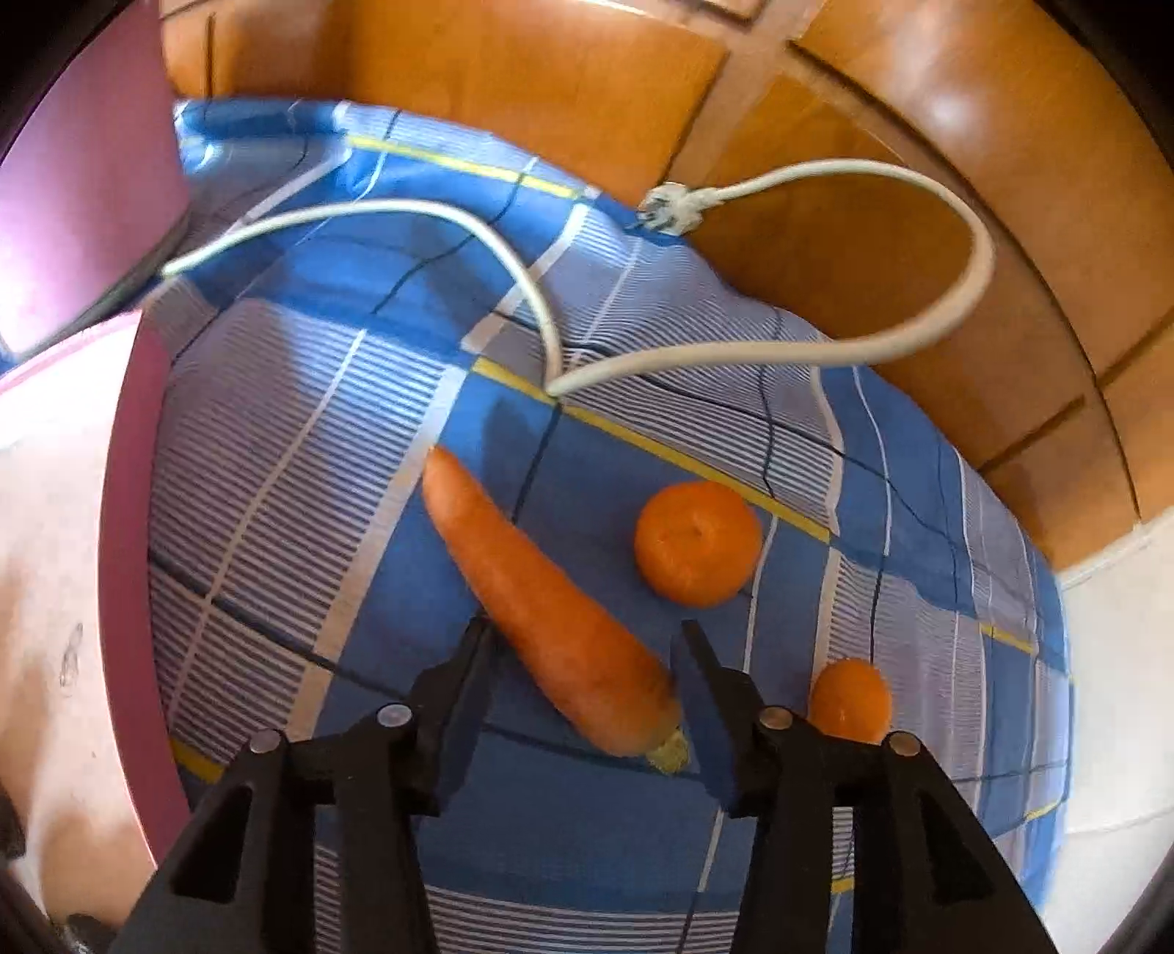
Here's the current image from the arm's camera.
Question: How much is the width of the carrot at column 601, row 677?
Answer: 23 mm

Question: What's the camera depth reading for the carrot at column 601, row 677?
Answer: 104 mm

